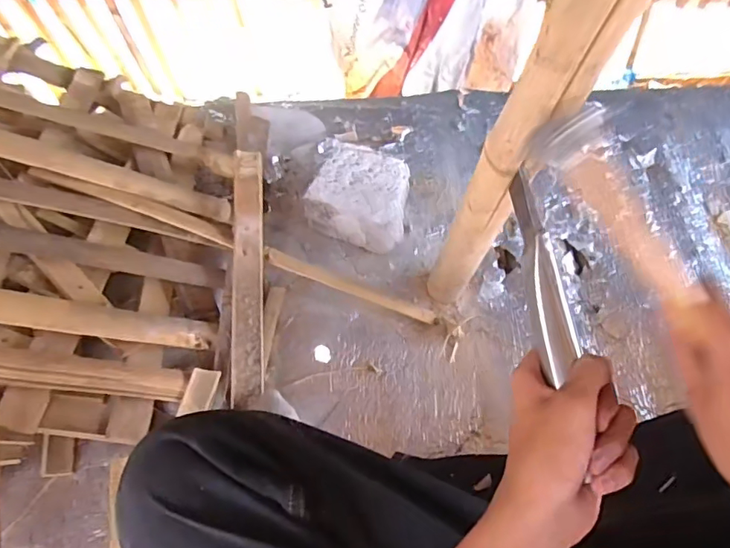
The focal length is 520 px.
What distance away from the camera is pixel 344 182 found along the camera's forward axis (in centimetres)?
69.9

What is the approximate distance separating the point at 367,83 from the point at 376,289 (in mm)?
953

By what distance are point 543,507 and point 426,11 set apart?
1.195m

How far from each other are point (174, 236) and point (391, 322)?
0.964 ft

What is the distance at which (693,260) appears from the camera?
681mm

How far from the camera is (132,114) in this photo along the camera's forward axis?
74.4 cm

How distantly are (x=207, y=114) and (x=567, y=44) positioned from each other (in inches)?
25.40

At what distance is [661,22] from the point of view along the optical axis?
1427mm

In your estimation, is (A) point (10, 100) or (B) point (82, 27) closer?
(A) point (10, 100)

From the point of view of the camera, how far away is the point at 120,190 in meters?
0.647

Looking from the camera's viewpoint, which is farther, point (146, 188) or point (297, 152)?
point (297, 152)

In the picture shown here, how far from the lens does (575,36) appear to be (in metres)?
0.303

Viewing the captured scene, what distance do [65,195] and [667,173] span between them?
0.826 meters

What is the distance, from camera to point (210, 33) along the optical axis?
1.576 meters

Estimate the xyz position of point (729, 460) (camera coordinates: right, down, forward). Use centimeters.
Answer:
(21.4, 11.0, 28.9)

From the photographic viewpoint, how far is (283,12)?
1474 mm

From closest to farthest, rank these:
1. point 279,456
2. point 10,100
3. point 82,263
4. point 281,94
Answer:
point 279,456 < point 82,263 < point 10,100 < point 281,94

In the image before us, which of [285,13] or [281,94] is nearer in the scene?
[285,13]

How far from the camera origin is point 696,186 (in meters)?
0.748

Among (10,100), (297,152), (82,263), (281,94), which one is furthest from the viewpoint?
(281,94)

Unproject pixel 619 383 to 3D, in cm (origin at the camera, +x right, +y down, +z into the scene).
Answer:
(31.4, 13.5, 61.8)

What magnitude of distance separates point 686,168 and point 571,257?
257 millimetres

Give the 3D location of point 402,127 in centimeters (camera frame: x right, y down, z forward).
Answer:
(6.4, -24.3, 85.8)
